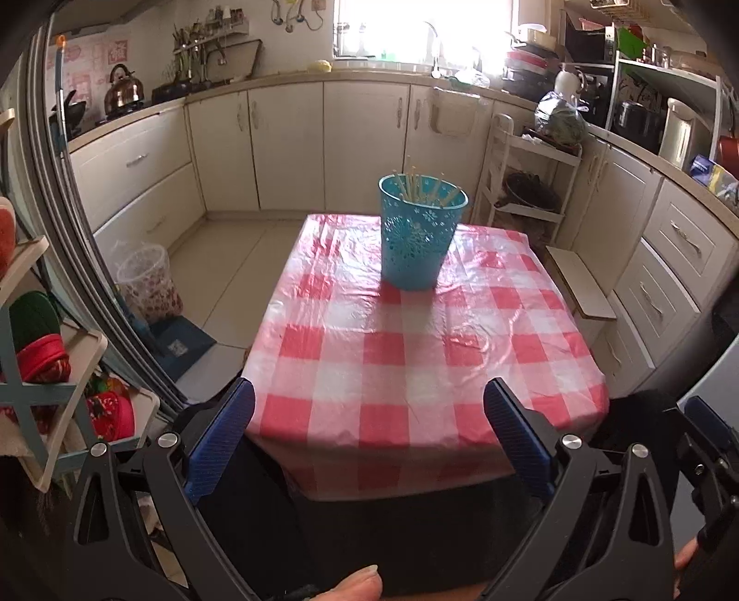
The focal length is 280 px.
d(the patterned bin at (x=148, y=287), the red-and-white checked table at (x=416, y=365)) ... 36.7 inches
measured depth of the patterned bin at (x=148, y=287) ... 30.5 inches
the teal perforated basket at (x=418, y=236) camera depth ... 15.3 inches
distance the teal perforated basket at (x=418, y=236) to the surface at (x=304, y=215) ... 46.8 inches
the red-and-white checked table at (x=416, y=365) camera distance ... 14.2 inches
